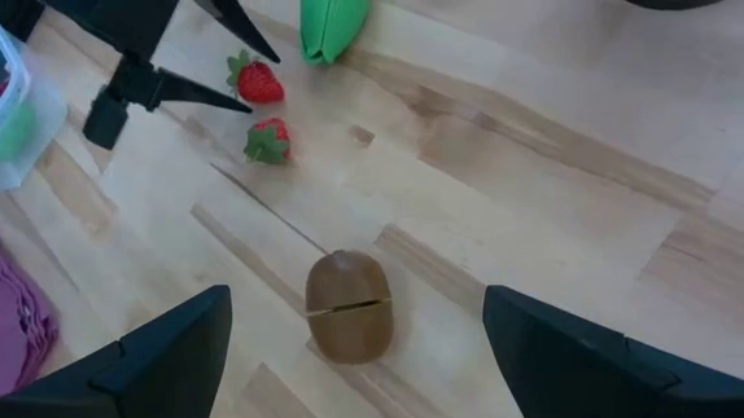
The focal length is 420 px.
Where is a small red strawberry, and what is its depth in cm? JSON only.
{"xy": [267, 148], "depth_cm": 29.9}
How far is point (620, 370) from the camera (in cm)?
6.5
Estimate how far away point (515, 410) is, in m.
0.22
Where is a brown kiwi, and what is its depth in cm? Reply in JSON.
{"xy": [348, 286], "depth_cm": 23.2}
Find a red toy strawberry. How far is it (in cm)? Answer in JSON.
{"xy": [252, 82], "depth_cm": 31.6}
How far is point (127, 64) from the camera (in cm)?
27.2
